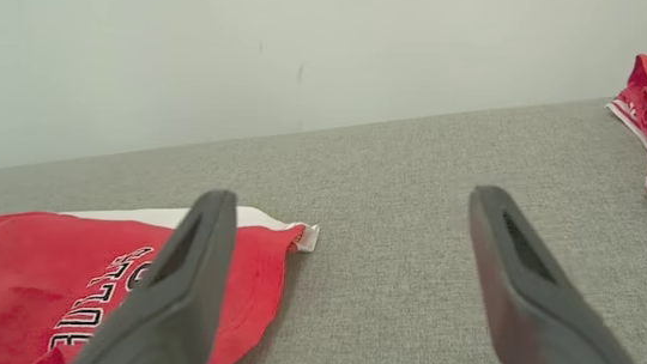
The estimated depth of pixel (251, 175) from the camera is 0.401 meters.
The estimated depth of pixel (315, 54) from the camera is 0.604 meters.
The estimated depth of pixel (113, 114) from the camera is 0.672 meters.
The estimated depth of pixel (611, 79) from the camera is 0.567 meters.
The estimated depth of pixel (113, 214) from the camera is 0.361 meters.
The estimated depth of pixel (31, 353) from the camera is 0.237 meters.
